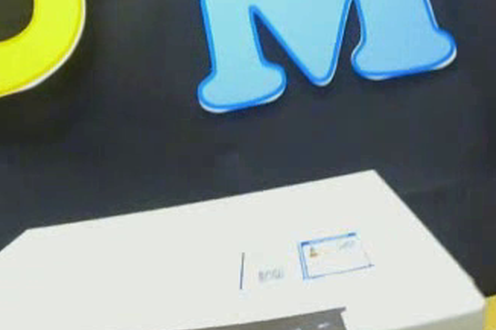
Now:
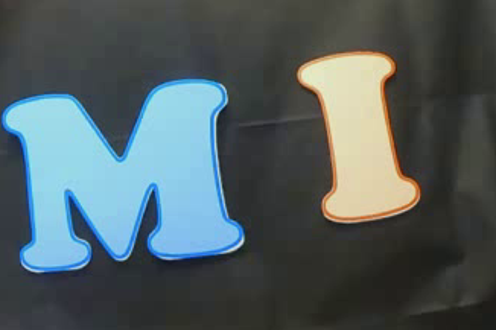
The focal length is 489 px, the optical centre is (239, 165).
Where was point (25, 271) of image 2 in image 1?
[204, 113]
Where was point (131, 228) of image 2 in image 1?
[332, 45]
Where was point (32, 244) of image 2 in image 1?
[212, 76]
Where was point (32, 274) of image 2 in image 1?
[213, 116]
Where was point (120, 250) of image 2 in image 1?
[321, 71]
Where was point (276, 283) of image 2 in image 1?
[490, 106]
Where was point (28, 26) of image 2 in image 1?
out of view
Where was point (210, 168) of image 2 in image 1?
out of view
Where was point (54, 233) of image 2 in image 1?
[239, 60]
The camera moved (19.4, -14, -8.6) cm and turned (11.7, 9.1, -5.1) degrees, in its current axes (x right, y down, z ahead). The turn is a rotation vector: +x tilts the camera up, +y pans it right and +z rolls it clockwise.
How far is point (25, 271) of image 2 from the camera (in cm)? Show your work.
In image 1: (204, 113)
Lens distortion: too large to triangulate
Depth by eye ~ 67.8 cm
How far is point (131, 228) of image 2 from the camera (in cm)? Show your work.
In image 1: (332, 45)
Lens distortion: too large to triangulate
Depth by eye ~ 70.2 cm
